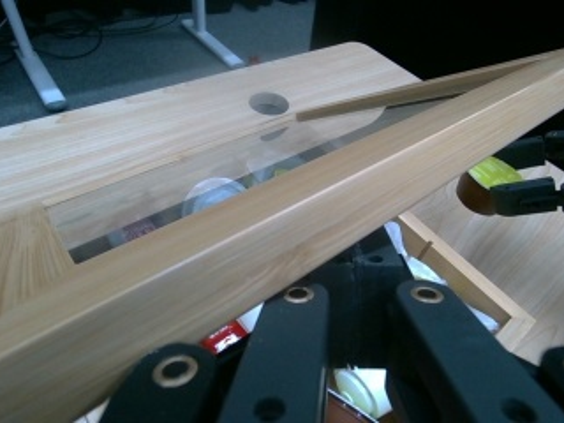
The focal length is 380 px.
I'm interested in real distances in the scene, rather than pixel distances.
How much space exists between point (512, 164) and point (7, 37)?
2.032 meters

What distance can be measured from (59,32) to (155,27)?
425 mm

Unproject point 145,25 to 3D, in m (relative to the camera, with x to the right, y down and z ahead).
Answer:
(-0.672, -0.918, 1.902)

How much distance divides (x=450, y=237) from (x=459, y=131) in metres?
0.298

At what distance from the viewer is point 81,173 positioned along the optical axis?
36.2 cm

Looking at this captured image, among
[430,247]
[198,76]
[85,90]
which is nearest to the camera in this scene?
[430,247]

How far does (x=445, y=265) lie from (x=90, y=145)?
347mm

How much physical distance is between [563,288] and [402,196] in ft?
1.150

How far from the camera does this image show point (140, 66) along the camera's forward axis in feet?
5.432

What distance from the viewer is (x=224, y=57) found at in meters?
1.752

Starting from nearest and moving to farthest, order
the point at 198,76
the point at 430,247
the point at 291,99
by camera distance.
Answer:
the point at 430,247
the point at 291,99
the point at 198,76

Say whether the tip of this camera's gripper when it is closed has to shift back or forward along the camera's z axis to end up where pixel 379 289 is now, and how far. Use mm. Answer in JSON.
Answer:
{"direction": "back", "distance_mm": 32}

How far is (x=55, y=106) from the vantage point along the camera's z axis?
1391mm

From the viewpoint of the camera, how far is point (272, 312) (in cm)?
7.0

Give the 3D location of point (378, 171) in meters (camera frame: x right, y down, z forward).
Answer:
(0.021, -0.009, 0.084)

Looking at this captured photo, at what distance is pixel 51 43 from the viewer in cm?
168.4

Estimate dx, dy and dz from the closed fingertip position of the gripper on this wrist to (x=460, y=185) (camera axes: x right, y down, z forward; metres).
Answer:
(0.121, -0.026, 0.173)

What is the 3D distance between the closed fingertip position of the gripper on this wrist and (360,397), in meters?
0.147

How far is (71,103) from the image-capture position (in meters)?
1.430

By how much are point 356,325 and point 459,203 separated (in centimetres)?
36.3

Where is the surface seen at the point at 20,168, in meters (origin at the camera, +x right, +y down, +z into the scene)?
(-0.239, -0.040, 0.358)

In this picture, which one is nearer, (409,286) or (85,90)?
(409,286)

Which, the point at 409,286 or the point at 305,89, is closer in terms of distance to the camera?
the point at 409,286

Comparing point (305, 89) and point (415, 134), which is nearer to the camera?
point (415, 134)

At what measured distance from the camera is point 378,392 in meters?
0.217

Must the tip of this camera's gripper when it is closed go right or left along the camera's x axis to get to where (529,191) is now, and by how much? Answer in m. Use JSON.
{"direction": "right", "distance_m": 0.148}

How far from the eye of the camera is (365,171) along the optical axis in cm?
8.2
